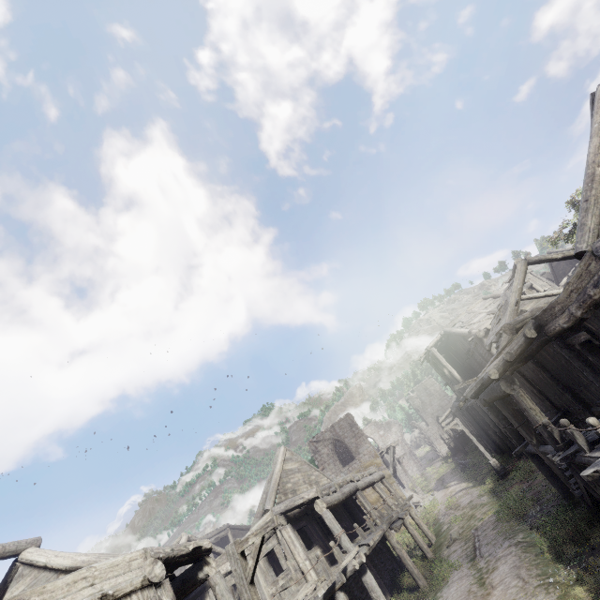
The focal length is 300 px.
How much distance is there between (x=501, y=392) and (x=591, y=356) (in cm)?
263

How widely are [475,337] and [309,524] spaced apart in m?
16.6

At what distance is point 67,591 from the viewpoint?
20.5 ft

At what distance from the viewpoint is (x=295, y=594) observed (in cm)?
1212

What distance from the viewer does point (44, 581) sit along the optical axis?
8.82m

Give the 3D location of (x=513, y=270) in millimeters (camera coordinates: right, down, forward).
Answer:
(11797, -1633, 16594)

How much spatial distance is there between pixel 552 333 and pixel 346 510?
17.9 metres

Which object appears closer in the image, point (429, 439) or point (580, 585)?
point (580, 585)

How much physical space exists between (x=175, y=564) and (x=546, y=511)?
565 inches

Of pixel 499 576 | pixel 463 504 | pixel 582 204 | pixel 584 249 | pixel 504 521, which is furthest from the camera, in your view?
pixel 463 504

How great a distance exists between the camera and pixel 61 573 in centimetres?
870

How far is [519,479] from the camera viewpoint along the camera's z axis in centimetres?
1936

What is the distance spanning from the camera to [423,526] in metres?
20.0

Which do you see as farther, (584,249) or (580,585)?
(580,585)

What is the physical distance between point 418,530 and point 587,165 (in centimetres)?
2813

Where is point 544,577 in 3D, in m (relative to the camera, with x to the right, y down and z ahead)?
(6.69, 7.62, 8.22)

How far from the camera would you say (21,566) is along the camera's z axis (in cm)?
945

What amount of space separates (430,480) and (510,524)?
103 ft

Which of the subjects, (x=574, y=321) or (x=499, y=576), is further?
(x=499, y=576)

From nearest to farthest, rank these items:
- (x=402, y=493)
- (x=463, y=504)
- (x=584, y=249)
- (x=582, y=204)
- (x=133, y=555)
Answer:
(x=584, y=249), (x=582, y=204), (x=133, y=555), (x=463, y=504), (x=402, y=493)

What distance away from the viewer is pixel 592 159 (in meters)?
7.21

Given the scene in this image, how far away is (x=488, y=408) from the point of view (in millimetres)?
13328

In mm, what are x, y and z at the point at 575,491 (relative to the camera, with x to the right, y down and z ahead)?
(8849, 6166, 9648)
